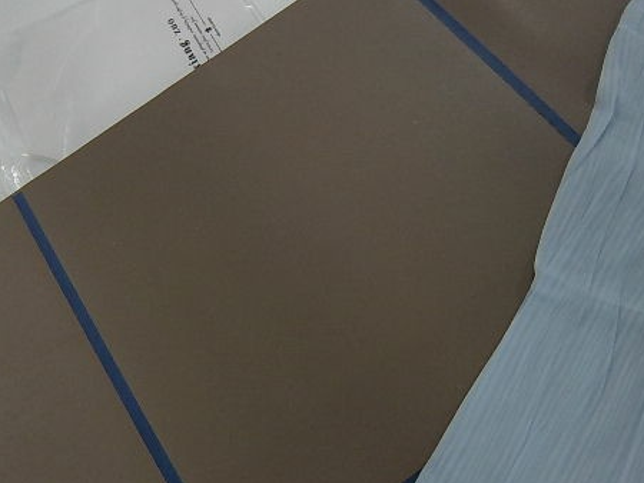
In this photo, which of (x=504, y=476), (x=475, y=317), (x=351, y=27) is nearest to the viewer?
(x=504, y=476)

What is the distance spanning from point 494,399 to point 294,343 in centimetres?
15.1

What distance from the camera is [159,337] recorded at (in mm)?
524

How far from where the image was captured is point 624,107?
532mm

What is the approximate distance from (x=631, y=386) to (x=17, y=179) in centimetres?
63.8

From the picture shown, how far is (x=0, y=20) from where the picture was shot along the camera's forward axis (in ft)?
2.705

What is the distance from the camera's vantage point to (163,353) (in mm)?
519

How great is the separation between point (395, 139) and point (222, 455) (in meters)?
0.285

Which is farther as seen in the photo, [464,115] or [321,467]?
[464,115]

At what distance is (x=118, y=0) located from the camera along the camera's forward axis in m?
0.800

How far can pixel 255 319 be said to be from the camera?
20.36 inches

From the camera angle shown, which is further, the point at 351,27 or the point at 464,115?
the point at 351,27

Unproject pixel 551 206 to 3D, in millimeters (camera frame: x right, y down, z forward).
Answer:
(175, -27, 512)

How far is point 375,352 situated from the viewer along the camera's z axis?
19.41 inches

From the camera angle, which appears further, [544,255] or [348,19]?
[348,19]

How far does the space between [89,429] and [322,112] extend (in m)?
0.321

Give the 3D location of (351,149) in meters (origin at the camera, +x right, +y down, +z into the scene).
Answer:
(0.024, -0.077, 0.559)

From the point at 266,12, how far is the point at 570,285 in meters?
0.467

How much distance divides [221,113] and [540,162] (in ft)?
0.899

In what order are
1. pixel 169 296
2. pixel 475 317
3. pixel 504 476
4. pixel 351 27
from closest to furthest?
pixel 504 476, pixel 475 317, pixel 169 296, pixel 351 27

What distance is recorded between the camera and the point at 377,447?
1.534 feet

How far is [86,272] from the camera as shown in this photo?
0.556m

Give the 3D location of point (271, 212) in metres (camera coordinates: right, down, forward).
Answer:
(-0.042, -0.024, 0.549)
